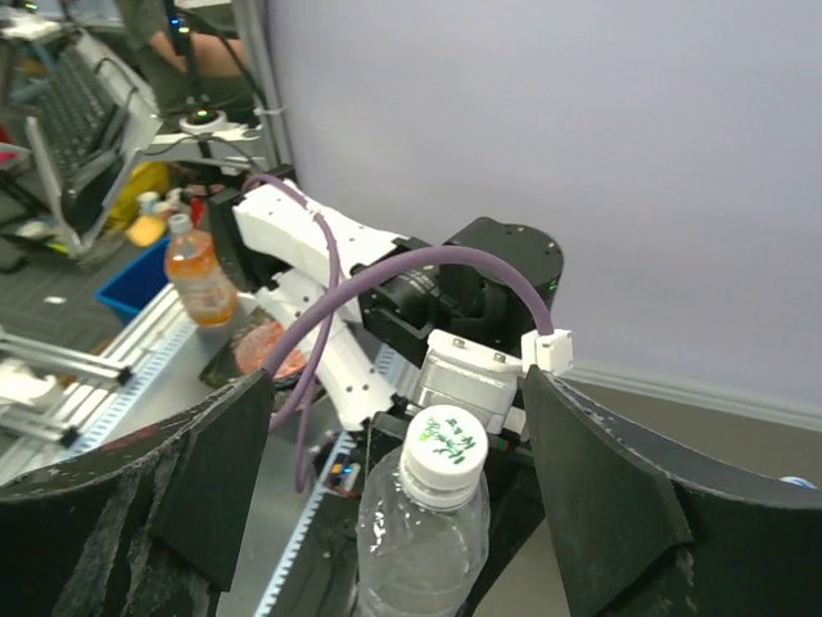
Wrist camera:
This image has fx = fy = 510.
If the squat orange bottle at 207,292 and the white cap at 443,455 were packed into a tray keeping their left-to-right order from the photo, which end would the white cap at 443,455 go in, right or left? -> right
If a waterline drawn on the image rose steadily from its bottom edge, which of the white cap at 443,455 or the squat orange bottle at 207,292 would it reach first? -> the white cap
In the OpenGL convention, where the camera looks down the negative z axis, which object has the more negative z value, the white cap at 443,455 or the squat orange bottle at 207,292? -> the squat orange bottle
